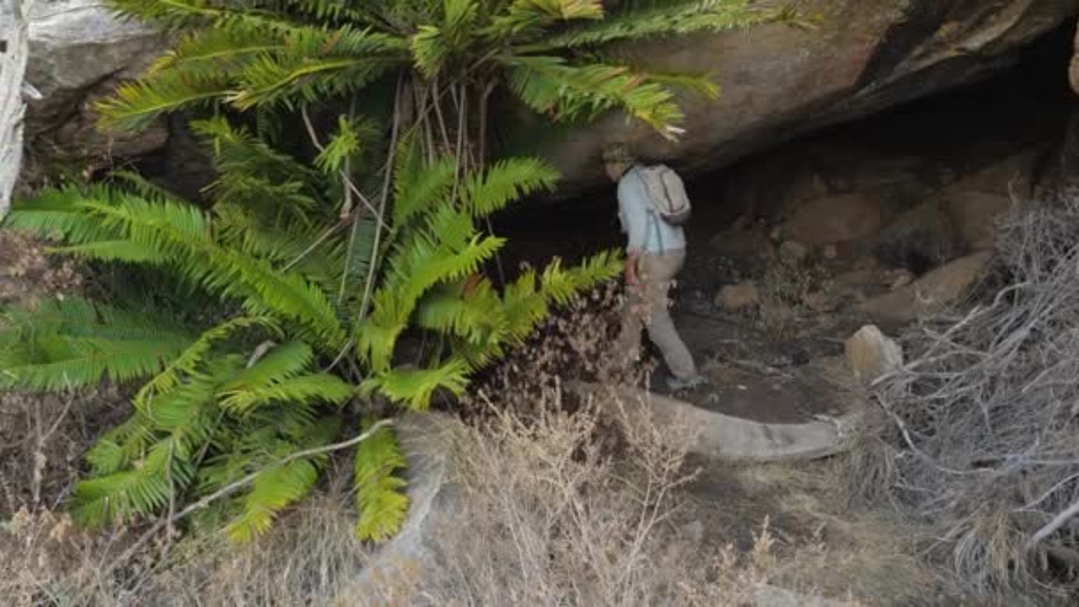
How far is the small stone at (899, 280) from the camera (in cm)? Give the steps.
Edges: (882, 281), (913, 275)
Actual span ≈ 21.6 cm
Span in pixels = √((913 - 882)² + (281 - 275)²) = 32 px
Focal length ≈ 1020 px
Distance = focal length · actual span / span in pixels = 1020 · 21.6 / 32 = 688.5 cm
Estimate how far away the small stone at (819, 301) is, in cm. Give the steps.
Edges: (803, 302), (839, 300)
Actual span ≈ 24.2 cm
Span in pixels = √((839 - 803)² + (302 - 300)²) = 36 px
Distance = focal length · actual span / span in pixels = 1020 · 24.2 / 36 = 685.7 cm
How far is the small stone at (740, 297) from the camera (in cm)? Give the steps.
Edges: (713, 302), (759, 291)
Actual span ≈ 32.2 cm
Span in pixels = √((759 - 713)² + (302 - 291)²) = 47 px
Distance = focal length · actual span / span in pixels = 1020 · 32.2 / 47 = 698.8 cm
